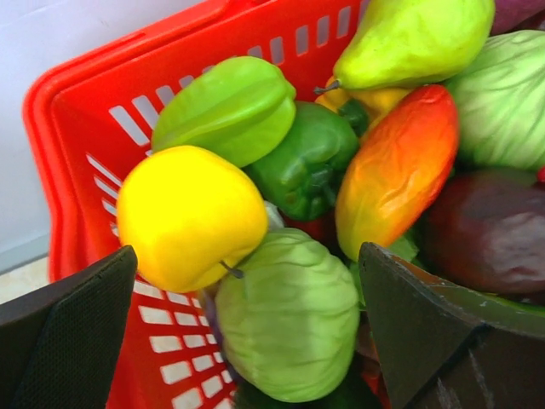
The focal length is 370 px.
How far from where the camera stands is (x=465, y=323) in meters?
0.079

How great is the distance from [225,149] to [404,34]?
0.118 meters

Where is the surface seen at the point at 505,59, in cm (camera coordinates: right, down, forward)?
(13.4, -8.4, 22.0)

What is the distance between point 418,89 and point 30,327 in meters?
0.227

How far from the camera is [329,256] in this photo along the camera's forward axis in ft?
0.701

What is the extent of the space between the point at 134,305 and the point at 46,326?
9.8 centimetres

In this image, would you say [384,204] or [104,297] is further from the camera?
[384,204]

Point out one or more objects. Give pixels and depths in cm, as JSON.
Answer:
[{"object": "cabbage", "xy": [287, 315], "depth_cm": 18.5}, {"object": "yellow fruit", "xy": [189, 217], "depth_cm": 17.1}]

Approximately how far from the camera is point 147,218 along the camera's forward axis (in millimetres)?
171

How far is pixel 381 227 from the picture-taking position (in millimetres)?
200

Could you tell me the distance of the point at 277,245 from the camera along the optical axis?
0.207 m

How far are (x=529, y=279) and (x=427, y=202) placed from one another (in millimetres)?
62

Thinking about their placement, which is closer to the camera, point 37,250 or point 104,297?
point 104,297

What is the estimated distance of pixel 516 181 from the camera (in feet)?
0.679

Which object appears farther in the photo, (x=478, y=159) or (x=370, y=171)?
(x=478, y=159)

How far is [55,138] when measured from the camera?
179 millimetres

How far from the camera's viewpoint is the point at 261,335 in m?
0.187

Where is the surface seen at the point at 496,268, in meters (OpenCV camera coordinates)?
(0.117, 0.034, 0.199)
